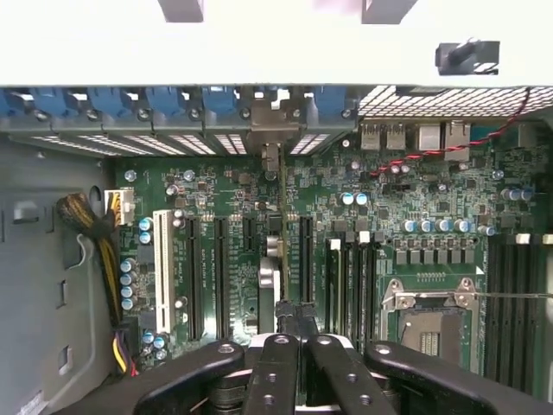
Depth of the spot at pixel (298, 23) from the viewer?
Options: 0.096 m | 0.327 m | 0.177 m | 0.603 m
0.096 m
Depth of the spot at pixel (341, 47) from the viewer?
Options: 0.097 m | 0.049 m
0.097 m
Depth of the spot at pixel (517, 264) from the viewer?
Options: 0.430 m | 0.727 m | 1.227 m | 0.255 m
0.255 m
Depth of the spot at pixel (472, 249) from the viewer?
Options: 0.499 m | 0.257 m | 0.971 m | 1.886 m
0.257 m
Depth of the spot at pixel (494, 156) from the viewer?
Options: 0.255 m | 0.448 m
0.255 m
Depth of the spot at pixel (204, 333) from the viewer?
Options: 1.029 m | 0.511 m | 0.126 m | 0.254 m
0.254 m
